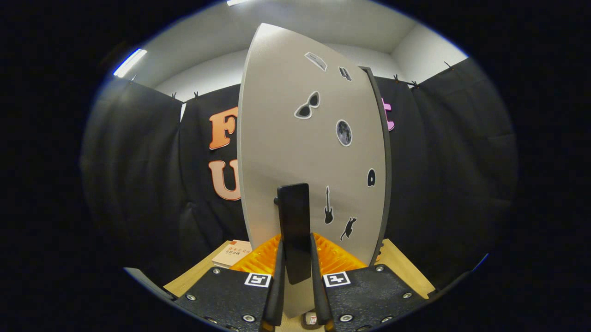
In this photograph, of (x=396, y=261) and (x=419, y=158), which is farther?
(x=419, y=158)

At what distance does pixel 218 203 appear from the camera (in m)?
0.863

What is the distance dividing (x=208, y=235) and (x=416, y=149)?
158.7cm

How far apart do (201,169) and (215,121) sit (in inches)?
15.15

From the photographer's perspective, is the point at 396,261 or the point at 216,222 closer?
the point at 396,261

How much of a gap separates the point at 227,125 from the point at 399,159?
3.615ft

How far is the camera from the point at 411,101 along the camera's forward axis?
29.56 inches

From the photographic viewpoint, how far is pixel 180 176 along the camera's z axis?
2.720ft

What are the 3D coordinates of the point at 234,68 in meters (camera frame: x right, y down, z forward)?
(-0.545, -0.999, 0.894)

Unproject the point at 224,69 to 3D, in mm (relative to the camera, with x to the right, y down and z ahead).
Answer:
(-659, -1033, 903)

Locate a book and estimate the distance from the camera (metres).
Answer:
(233, 254), 0.529 metres

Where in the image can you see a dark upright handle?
[295,230]

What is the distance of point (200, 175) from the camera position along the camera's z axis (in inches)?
34.25

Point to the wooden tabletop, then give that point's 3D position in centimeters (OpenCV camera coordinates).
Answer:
(396, 257), at (48.7, 49.4, 51.7)

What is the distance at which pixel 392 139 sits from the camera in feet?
2.577

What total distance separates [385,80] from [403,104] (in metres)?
0.249

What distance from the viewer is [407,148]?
774 mm

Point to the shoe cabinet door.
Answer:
(295,138)

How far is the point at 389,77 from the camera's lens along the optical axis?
80.6 cm

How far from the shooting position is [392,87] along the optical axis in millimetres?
767

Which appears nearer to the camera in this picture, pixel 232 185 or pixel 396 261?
pixel 396 261
